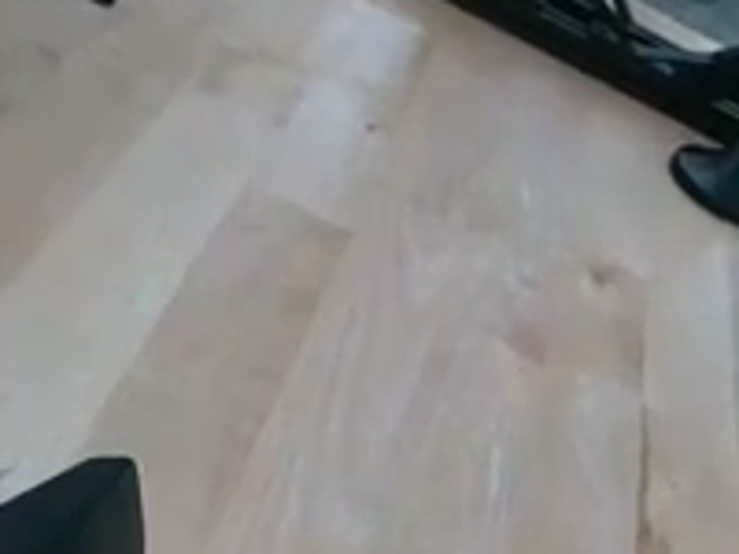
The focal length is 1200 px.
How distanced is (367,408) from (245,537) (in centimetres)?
8.1

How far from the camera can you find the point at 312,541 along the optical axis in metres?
0.369

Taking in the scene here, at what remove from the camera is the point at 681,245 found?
61.8 cm

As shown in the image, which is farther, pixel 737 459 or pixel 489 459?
pixel 737 459

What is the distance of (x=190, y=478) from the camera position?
369 mm

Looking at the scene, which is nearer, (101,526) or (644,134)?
(101,526)

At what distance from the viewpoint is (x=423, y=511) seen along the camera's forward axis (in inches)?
15.64

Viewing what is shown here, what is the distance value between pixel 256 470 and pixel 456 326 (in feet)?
0.431

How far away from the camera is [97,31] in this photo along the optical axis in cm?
54.2

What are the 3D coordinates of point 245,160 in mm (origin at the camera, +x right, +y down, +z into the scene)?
(-52, -49, 513)

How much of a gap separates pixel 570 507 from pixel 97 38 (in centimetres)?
29.1

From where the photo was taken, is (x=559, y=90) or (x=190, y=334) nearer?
(x=190, y=334)

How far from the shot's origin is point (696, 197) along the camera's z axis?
0.665 metres

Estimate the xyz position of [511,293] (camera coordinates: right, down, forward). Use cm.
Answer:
(6.2, 0.7, 51.9)

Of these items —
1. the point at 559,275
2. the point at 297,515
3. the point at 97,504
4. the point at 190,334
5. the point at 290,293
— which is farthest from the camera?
the point at 559,275

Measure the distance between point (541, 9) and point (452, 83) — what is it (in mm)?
122

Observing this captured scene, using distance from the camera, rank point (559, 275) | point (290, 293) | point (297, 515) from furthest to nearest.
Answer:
point (559, 275) > point (290, 293) > point (297, 515)

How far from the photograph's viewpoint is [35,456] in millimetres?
352

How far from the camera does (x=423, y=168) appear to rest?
0.569 m

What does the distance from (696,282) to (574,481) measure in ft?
0.631

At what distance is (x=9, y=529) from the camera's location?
89 millimetres

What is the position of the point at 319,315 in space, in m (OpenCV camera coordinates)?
(-0.018, 0.015, 0.454)

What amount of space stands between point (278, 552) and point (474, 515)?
78mm
